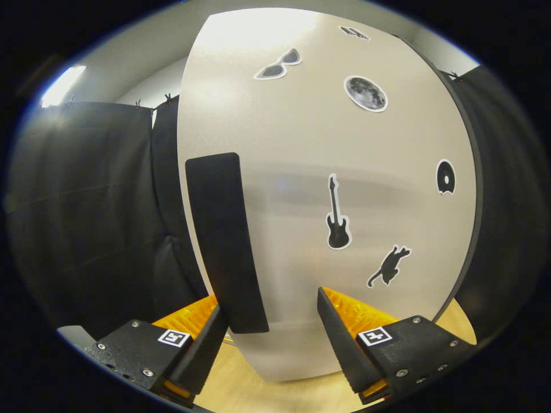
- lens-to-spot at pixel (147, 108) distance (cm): 90
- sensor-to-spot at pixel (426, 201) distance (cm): 14
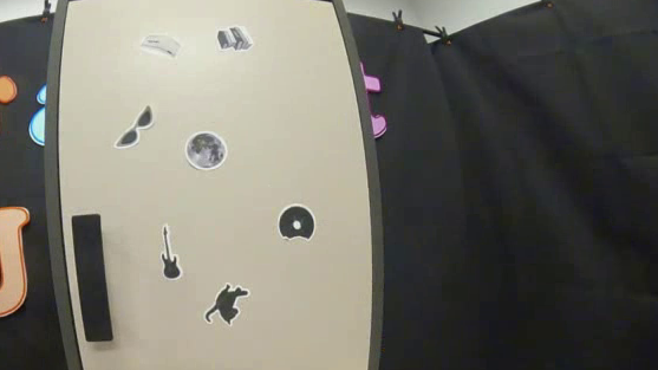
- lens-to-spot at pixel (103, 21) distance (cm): 37
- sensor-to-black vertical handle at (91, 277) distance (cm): 30
